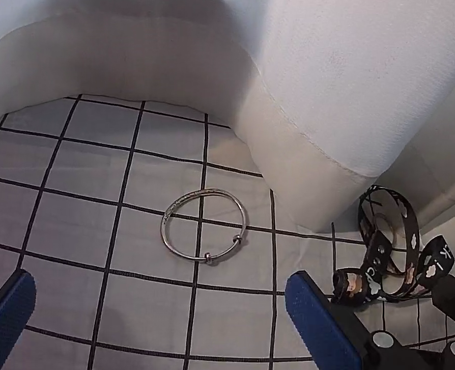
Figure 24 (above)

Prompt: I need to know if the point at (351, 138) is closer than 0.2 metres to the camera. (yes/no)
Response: Yes

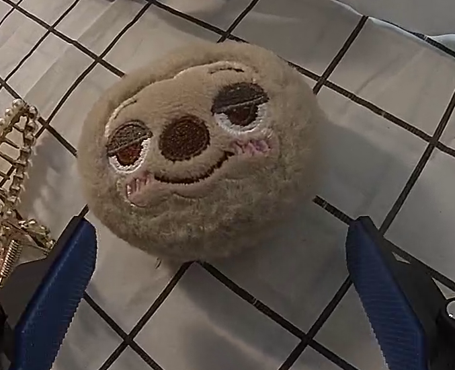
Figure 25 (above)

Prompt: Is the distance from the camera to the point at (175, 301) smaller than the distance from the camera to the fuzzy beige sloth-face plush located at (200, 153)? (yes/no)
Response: No

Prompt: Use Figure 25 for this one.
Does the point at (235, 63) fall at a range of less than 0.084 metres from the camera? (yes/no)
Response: No

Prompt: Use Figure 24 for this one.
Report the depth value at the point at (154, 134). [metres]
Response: 0.202 metres

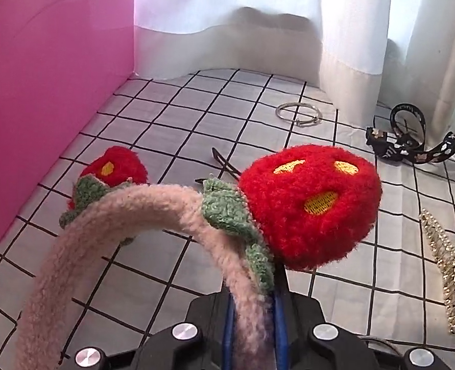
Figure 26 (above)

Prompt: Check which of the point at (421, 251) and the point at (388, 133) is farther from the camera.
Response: The point at (388, 133)

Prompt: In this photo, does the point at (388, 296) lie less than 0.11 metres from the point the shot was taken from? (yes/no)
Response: No

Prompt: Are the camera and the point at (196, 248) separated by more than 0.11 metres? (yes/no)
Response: Yes

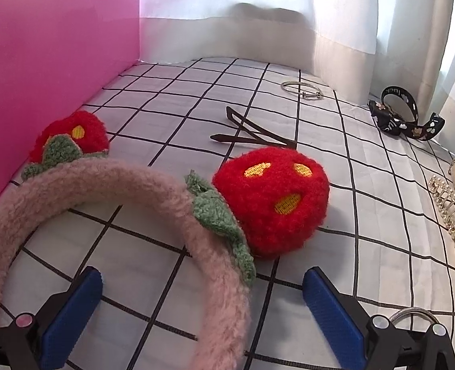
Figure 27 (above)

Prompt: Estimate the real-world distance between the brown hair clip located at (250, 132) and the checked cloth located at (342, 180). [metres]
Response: 0.084 metres

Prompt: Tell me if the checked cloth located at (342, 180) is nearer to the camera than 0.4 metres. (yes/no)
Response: Yes

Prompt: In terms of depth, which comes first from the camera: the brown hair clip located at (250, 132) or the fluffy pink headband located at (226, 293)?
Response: The fluffy pink headband

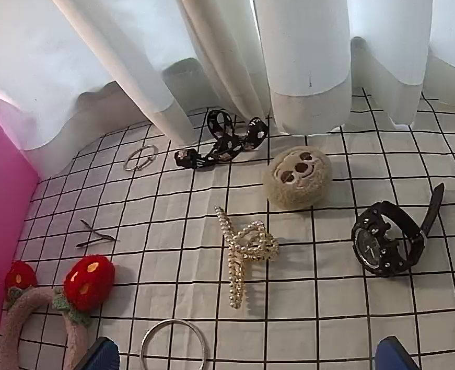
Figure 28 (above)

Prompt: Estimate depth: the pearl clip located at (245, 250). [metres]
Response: 0.292 metres

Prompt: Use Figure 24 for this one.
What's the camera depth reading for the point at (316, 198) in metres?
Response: 0.174 metres

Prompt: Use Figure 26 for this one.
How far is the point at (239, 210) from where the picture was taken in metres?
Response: 0.105 metres

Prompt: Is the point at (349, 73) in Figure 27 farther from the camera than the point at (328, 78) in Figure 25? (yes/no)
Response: Yes

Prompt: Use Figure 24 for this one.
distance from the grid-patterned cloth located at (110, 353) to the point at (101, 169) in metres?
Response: 0.106 metres

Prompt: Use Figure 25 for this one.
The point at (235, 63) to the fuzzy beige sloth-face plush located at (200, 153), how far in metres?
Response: 0.031 metres

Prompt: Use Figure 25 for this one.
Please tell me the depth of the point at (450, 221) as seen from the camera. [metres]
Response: 0.122 metres

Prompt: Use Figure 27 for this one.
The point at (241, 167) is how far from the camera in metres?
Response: 0.122 metres

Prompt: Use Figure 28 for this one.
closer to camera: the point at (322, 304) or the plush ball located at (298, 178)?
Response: The point at (322, 304)

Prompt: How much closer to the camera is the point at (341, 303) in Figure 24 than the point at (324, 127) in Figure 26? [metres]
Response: 0.182 metres

